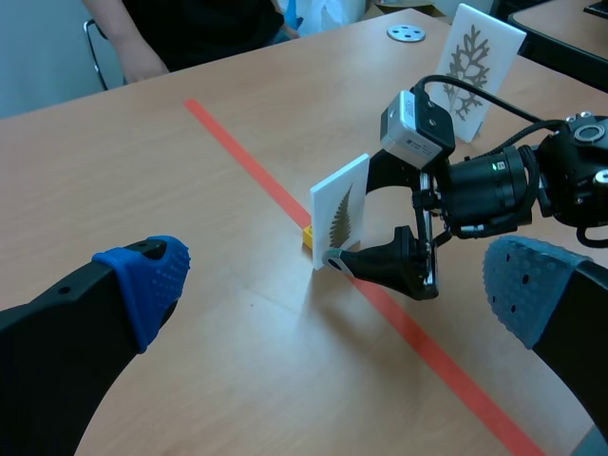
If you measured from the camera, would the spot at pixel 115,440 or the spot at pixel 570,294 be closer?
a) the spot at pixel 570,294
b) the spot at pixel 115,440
a)

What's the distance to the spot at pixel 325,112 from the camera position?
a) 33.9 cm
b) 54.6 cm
b)

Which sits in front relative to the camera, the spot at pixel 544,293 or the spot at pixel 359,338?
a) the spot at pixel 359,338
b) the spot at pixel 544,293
b)

